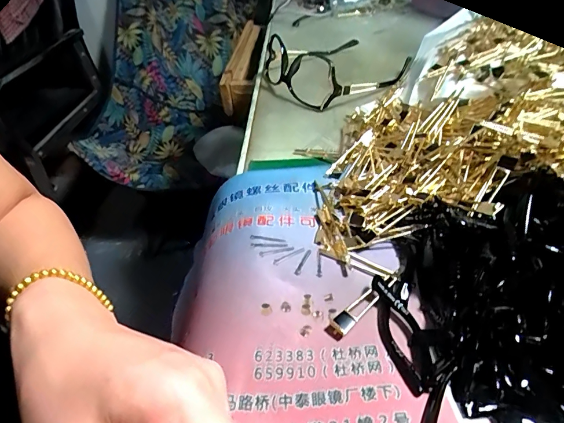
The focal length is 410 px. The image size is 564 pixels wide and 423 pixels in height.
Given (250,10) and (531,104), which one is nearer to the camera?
(531,104)

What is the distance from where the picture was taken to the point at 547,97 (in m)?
0.307

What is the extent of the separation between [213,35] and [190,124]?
1.046 feet

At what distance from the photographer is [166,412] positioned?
144 millimetres

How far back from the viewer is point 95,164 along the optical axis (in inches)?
43.66

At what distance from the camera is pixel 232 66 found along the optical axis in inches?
26.74

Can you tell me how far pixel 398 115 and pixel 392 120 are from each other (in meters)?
0.011

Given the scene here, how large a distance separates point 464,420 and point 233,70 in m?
0.603

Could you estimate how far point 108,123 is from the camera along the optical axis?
48.95 inches

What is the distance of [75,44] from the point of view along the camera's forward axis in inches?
54.21

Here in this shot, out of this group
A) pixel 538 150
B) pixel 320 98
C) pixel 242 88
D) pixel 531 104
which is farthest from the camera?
pixel 242 88

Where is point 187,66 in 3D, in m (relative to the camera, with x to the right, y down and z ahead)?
(-0.321, -0.492, 1.377)

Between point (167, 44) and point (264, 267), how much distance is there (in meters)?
1.299

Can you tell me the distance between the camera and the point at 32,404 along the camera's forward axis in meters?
0.156

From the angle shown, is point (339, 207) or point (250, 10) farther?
point (250, 10)

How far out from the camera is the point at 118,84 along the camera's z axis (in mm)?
1284

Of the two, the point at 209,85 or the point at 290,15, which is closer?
the point at 290,15

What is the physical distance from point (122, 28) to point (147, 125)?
13.94 inches

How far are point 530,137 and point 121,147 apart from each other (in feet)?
3.753

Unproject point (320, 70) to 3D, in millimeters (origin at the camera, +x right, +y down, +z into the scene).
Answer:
(43, -156, 450)

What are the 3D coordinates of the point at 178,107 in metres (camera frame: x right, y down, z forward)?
(-0.348, -0.350, 1.364)

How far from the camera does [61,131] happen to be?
1.444 meters

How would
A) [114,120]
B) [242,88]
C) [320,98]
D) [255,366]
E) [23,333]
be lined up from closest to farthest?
[23,333], [255,366], [320,98], [242,88], [114,120]
